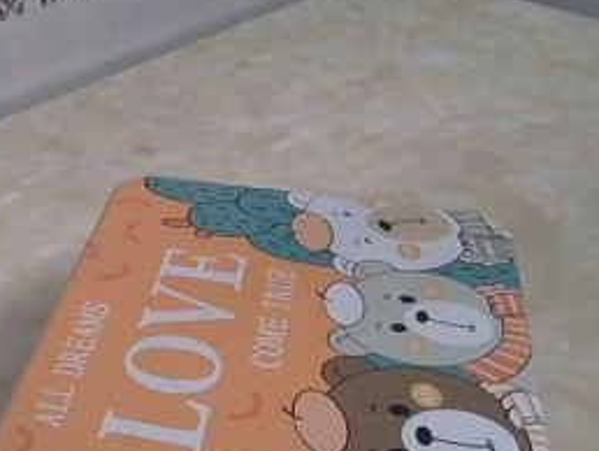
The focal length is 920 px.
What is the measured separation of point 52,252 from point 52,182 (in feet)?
0.211

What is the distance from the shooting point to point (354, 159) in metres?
0.501

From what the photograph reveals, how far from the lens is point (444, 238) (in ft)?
0.985

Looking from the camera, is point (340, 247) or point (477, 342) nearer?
point (477, 342)

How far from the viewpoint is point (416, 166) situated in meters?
0.502

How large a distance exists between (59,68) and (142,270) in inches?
14.18

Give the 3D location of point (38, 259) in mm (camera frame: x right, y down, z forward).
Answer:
(-114, 14, 393)

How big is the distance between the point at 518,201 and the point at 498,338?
0.753 ft

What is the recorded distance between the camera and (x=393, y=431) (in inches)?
8.77

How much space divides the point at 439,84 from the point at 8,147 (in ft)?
0.876

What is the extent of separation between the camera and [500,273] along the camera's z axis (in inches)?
11.31

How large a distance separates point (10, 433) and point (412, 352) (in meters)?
0.108

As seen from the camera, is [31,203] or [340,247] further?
[31,203]

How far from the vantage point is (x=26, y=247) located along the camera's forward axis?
0.399 m

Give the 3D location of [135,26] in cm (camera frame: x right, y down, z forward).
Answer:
(-11.2, -13.6, 63.7)

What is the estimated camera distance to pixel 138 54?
2.120 feet

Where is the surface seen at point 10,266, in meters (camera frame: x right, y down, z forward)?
(-0.125, 0.017, 0.386)

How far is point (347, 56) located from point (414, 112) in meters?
0.087

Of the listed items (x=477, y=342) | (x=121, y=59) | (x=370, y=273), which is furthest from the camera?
(x=121, y=59)

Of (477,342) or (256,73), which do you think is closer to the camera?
(477,342)

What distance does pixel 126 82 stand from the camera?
55.9 cm

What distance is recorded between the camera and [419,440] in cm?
22.1

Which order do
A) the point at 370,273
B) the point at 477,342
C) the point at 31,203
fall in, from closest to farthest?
1. the point at 477,342
2. the point at 370,273
3. the point at 31,203
